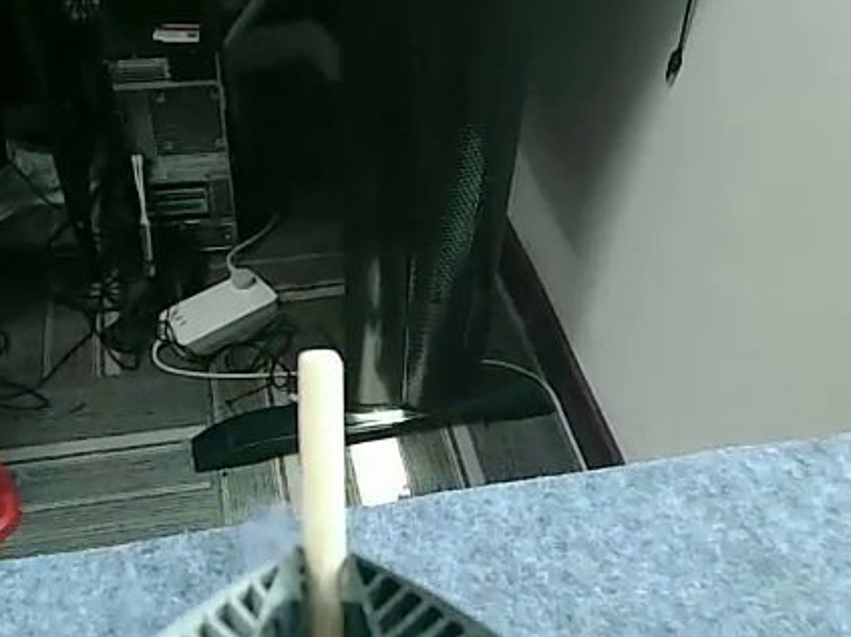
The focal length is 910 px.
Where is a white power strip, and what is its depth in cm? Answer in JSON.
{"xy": [218, 316], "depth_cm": 128.9}
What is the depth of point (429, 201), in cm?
97.7
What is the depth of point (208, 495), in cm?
113.9
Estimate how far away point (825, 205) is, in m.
0.756
